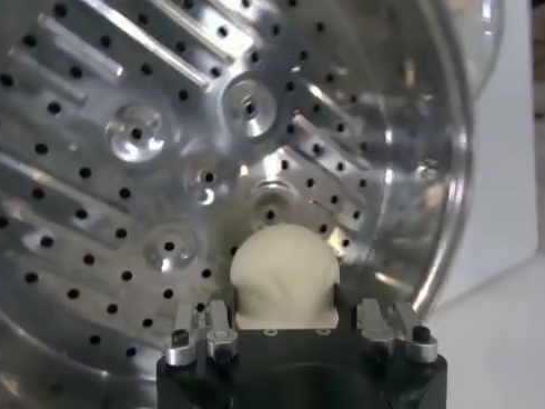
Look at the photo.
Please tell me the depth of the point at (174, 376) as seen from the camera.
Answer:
5 in
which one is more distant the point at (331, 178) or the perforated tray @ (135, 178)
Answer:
The point at (331, 178)
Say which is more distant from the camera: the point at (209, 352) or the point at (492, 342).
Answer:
The point at (492, 342)
